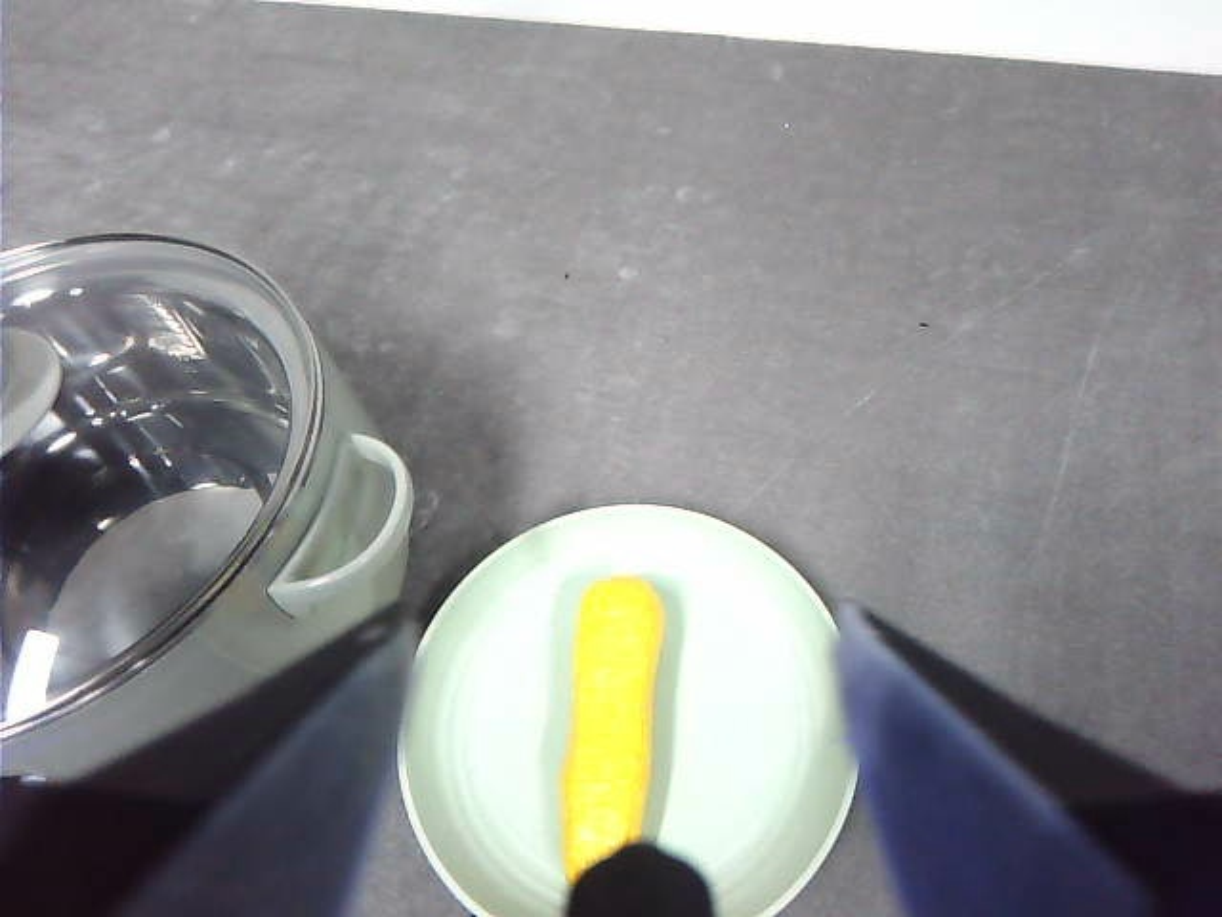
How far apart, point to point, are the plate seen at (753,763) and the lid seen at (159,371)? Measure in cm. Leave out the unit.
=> 34.2
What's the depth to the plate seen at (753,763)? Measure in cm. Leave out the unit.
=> 37.9
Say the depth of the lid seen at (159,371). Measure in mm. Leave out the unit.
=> 431
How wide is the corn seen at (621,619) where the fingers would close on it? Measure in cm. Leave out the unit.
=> 3.4
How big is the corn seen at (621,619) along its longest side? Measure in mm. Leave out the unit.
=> 117
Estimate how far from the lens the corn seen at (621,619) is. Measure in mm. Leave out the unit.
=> 381
